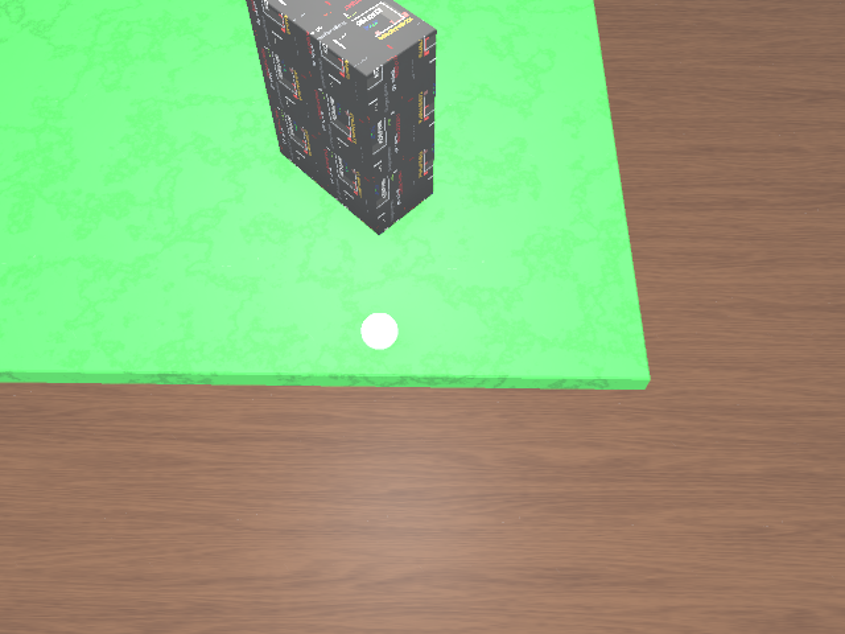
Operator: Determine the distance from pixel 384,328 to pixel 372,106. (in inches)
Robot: 9
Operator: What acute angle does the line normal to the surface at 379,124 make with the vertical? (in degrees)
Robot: 90
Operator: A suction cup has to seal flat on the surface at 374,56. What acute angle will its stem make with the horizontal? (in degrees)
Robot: 90
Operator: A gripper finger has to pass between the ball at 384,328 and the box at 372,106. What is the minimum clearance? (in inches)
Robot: 5
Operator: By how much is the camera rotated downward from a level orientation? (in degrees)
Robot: 60
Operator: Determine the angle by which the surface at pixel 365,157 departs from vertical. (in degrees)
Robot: 0
